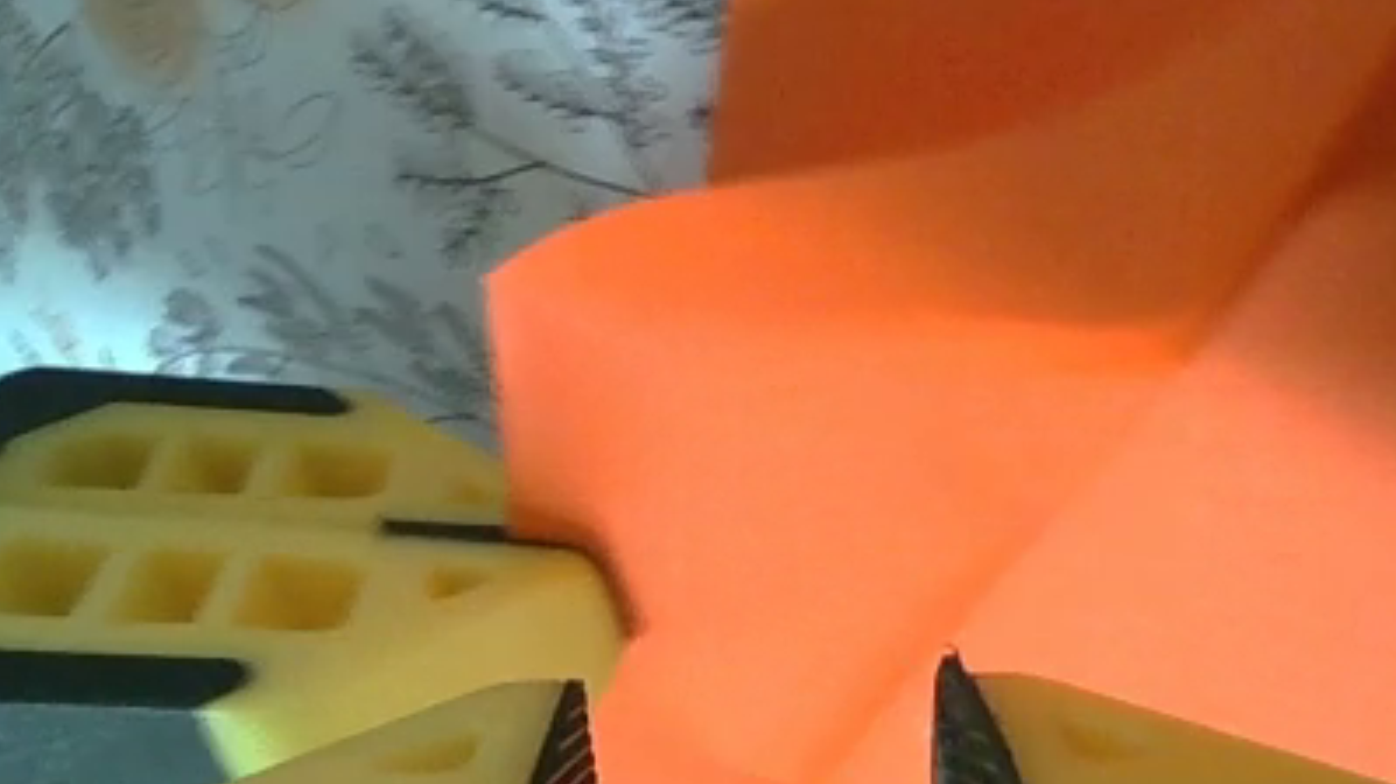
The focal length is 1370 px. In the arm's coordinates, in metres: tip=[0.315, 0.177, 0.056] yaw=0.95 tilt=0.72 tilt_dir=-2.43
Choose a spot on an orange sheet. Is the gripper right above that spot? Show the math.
Orange sheet: pixel (1257, 285)
Going straight down, the gripper lands at: (1062, 506)
Error right in the image ≈ 0.016 m
Error up in the image ≈ 0.024 m
Image right, in the arm's axes = (cos(yaw), sin(yaw)) = (cos(0.95), sin(0.95)) = (0.582, 0.813)
Image up, in the arm's axes = (-sin(yaw), cos(yaw)) = (-0.813, 0.582)
Move = error right × image right + error up × image up = 0.016 × (0.582, 0.813) + 0.024 × (-0.813, 0.582) = (-0.010, 0.027) m
Goal = tip + move = (0.315, 0.177) + (-0.010, 0.027) = (0.305, 0.204) m
Length of the move = √((-0.010)² + 0.027²) = 0.029 m
Lined up (within 0.02 m)? 0.029 ≥ 0.02, so no
